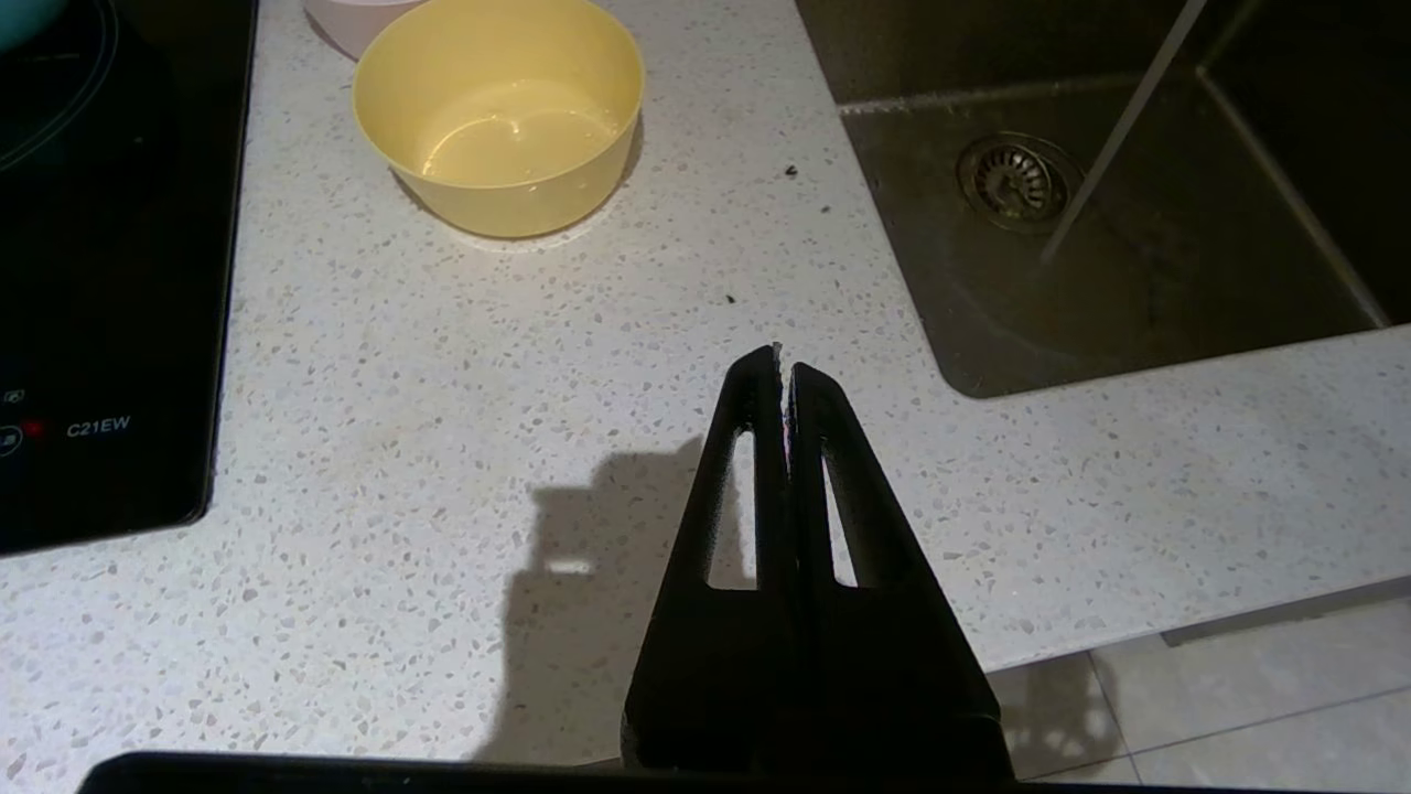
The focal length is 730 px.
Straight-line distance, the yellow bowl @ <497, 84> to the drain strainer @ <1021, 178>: 48.6 cm.
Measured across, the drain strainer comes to 9.9 cm.
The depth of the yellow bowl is 33.8 cm.
